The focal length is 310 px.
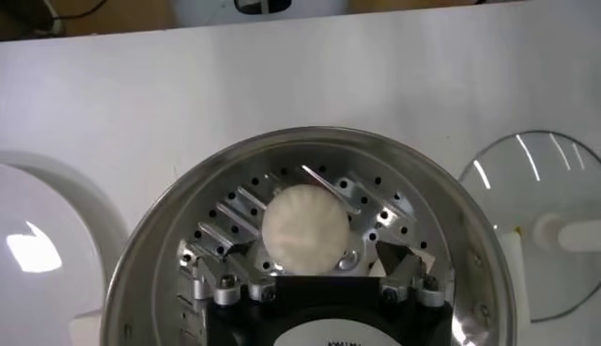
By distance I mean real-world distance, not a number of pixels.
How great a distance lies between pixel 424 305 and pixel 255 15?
92.3 centimetres

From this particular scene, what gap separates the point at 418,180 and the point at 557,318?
1.402 feet

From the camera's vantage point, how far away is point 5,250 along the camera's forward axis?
0.390 meters

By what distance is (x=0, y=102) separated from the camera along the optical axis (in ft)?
1.269

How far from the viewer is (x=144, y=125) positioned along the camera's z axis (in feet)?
1.339

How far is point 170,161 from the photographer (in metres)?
0.414

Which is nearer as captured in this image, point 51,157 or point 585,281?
point 51,157

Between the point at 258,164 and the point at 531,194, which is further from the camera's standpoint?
the point at 531,194

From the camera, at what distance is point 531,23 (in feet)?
1.542

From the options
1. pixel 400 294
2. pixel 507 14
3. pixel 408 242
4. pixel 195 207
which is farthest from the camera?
pixel 507 14

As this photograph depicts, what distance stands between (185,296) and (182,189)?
0.125m

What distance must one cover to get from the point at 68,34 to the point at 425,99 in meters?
1.216

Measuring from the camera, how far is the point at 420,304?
153 mm

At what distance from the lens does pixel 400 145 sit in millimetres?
225

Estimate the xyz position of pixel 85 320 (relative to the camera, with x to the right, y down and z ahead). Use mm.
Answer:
(-157, 103, 222)

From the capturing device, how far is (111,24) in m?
1.072

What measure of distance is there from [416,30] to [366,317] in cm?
43.7

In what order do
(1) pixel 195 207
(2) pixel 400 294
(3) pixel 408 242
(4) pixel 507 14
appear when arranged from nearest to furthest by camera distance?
(2) pixel 400 294
(1) pixel 195 207
(3) pixel 408 242
(4) pixel 507 14

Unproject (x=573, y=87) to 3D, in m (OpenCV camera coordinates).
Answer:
(0.419, -0.138, 0.481)

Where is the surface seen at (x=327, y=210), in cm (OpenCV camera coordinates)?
(1.9, 2.7, 24.8)

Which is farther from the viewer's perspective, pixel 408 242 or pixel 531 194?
pixel 531 194

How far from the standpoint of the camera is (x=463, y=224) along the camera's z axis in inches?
10.16

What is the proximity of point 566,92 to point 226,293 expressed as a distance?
0.586 m
